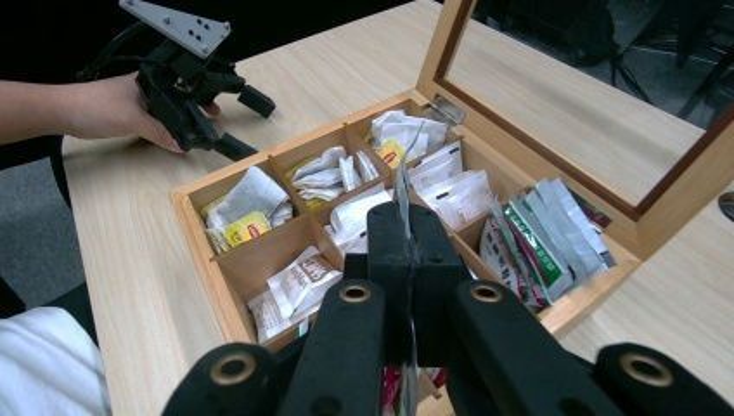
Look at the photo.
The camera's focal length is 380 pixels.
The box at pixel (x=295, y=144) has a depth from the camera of 0.310 meters.
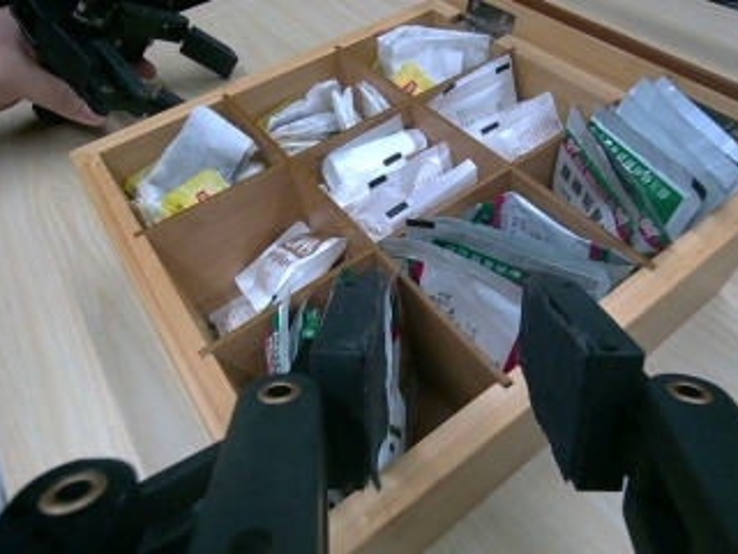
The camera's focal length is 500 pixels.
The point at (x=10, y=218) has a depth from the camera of 0.345 meters.
